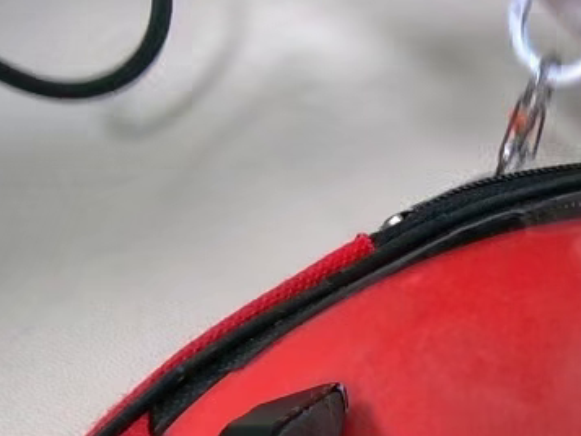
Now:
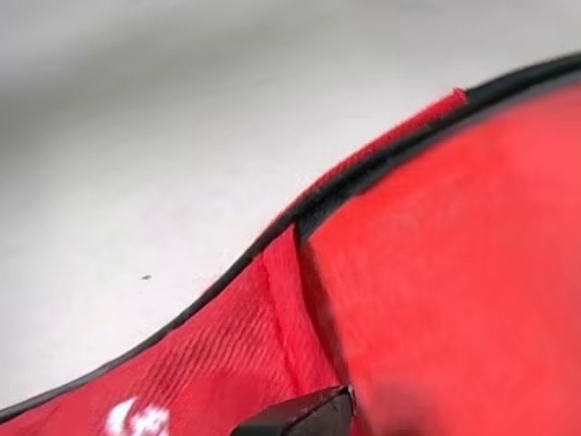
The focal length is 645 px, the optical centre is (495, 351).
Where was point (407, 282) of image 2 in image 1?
out of view
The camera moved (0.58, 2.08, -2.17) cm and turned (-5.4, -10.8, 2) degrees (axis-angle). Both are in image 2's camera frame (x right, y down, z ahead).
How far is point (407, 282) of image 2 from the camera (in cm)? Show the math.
Match in image 1: out of view, so can't triangulate
Depth: about 12.3 cm
